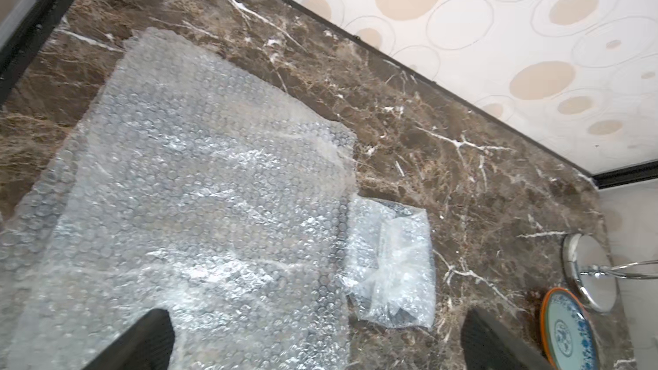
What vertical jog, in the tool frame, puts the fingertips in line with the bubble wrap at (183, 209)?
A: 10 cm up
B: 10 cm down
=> B
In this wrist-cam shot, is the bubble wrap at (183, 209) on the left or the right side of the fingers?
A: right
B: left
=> B
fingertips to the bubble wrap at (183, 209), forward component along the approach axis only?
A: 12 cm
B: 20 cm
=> B
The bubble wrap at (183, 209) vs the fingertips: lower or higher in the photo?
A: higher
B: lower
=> A
